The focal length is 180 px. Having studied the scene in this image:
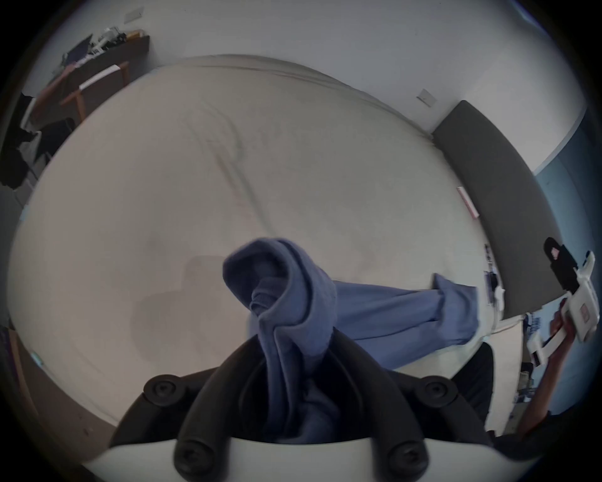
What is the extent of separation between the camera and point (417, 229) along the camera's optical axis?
1.259ft

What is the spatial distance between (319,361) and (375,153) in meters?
0.557

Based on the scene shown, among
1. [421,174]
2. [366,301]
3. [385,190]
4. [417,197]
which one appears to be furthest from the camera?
[421,174]

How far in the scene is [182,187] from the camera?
0.229m

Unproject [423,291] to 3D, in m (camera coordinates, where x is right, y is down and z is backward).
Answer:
(0.236, 0.097, -0.285)

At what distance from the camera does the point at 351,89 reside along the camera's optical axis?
2.656 ft

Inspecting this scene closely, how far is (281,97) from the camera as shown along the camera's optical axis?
454 mm

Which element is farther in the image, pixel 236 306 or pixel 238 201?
pixel 238 201

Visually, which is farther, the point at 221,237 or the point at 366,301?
the point at 366,301

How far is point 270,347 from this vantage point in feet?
0.242

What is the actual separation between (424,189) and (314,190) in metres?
0.446

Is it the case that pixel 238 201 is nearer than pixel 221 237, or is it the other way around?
pixel 221 237

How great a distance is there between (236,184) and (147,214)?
14.9cm

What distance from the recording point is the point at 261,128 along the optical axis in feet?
1.138

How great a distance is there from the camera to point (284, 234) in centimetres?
25.6

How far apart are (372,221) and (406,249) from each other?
102 mm

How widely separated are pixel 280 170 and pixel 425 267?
0.375 meters

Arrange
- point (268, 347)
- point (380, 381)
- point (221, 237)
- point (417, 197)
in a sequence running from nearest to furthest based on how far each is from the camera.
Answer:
1. point (380, 381)
2. point (268, 347)
3. point (221, 237)
4. point (417, 197)

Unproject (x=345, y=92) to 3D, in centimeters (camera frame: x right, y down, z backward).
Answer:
(23.8, -81.0, -72.3)

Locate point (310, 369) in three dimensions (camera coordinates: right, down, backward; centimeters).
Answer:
(0.5, 6.6, -7.6)

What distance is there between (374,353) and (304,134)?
18.47 inches

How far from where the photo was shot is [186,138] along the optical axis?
27.0cm

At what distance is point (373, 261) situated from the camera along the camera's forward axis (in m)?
0.291
